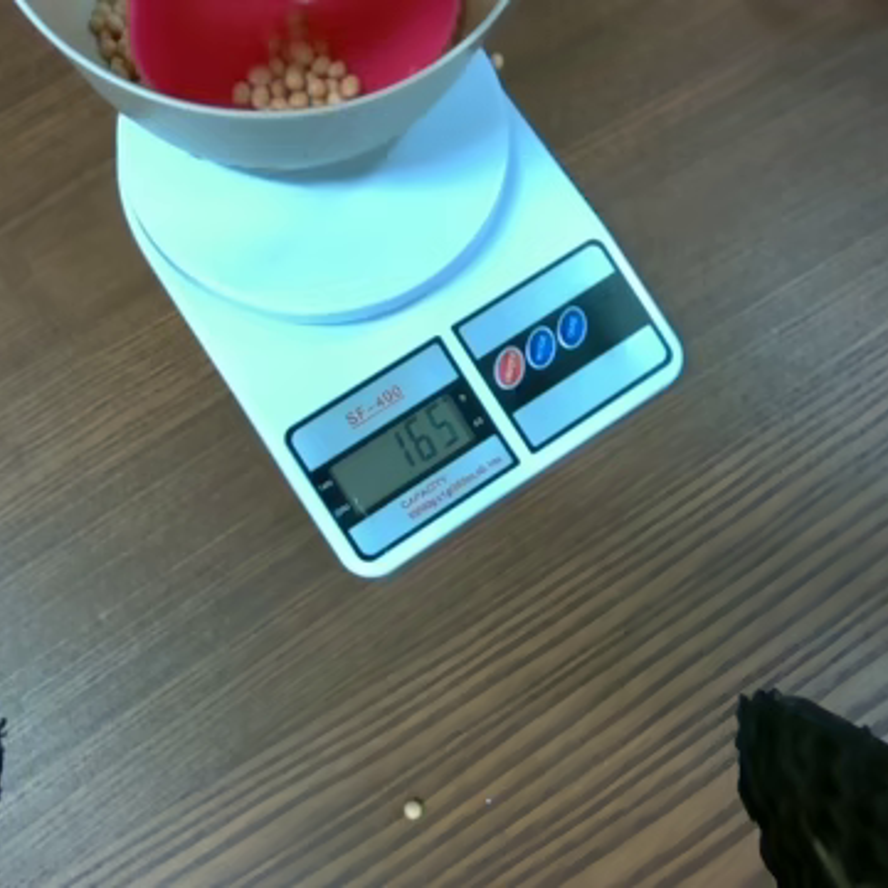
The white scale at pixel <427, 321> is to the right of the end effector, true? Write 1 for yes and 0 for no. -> 1
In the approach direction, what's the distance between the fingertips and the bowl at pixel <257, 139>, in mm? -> 161 millimetres.
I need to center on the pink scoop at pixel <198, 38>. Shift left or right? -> Left!
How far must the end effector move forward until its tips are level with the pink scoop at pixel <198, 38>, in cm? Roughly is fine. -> About 22 centimetres.
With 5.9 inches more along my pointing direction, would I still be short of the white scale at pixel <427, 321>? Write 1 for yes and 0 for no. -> 1
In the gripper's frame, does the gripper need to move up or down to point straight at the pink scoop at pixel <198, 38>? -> Up.
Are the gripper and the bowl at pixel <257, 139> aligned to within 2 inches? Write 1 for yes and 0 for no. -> 0
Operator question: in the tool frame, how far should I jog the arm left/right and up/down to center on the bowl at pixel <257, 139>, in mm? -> 35 millimetres left, then 51 millimetres up.
